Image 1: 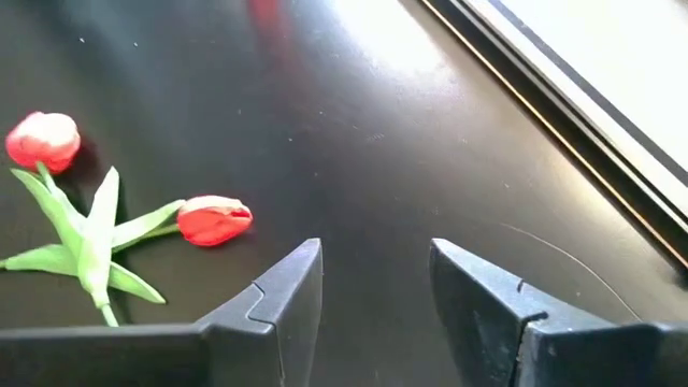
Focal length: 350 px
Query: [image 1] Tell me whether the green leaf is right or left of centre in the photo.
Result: Left.
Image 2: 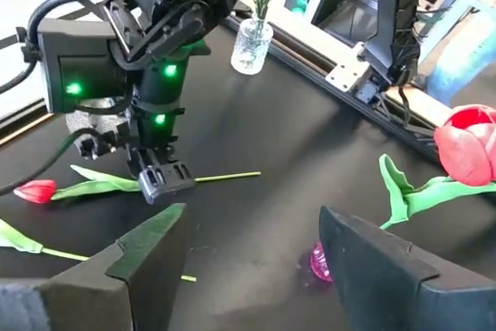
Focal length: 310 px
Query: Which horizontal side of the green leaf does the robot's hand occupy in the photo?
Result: Right.
